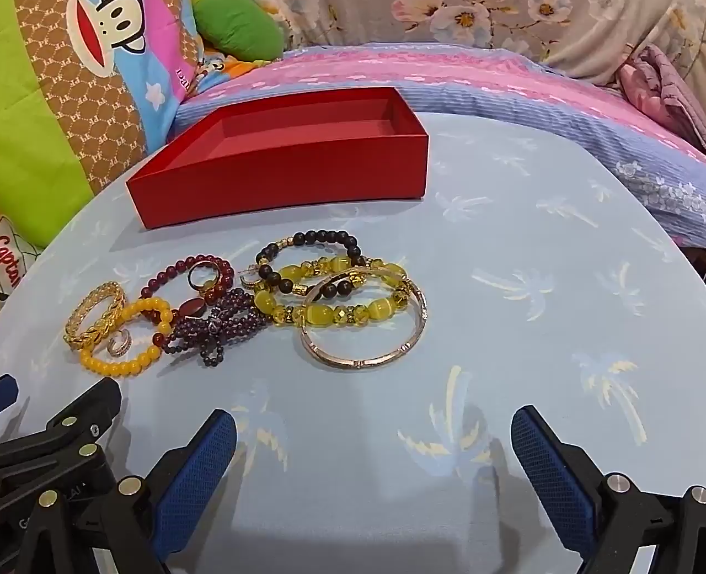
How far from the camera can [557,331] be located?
0.505ft

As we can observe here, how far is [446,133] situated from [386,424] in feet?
1.183

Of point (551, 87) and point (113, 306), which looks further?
point (551, 87)

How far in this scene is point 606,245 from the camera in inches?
8.10

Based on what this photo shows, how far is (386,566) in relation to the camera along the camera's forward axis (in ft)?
0.289

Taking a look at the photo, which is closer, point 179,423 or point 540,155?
point 179,423

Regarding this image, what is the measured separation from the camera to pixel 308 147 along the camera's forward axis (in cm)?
22.1

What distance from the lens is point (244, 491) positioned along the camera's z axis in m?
0.111

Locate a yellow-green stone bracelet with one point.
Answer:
[340, 301]

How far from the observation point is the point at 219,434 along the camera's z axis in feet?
0.321

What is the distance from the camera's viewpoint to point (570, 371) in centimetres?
13.6

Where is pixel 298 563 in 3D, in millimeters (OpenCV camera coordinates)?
(-21, 96, 90)

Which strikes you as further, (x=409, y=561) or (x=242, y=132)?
(x=242, y=132)

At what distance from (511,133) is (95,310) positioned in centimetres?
48.8

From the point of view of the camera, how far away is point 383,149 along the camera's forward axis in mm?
223

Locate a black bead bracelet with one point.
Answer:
[306,242]

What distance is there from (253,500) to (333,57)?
43.55 inches

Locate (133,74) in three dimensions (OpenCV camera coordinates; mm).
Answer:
(-370, -365, 401)

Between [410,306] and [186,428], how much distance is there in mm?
126

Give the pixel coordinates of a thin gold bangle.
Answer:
(365, 334)
